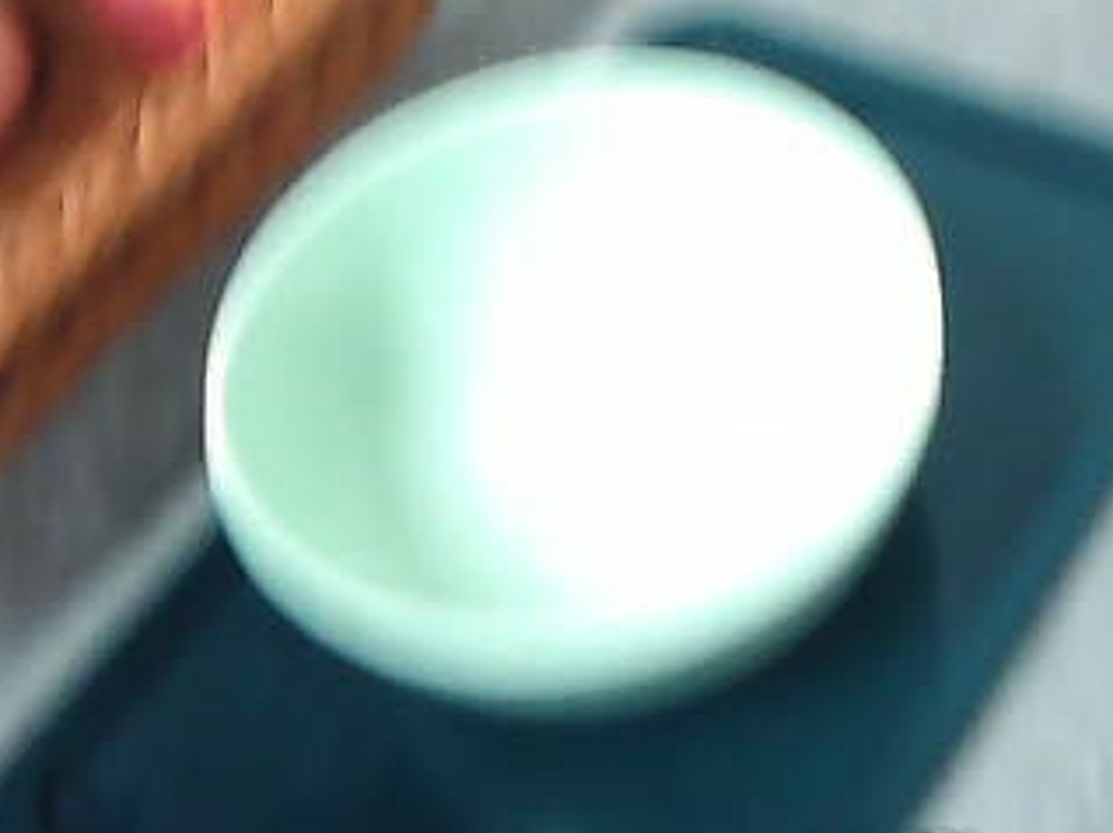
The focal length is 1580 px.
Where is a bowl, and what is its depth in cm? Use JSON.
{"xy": [579, 351], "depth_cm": 33.5}
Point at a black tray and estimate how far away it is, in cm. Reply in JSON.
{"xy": [236, 799], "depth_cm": 31.2}
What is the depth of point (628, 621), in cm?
25.4
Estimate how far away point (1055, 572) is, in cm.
30.9
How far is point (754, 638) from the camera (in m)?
0.268
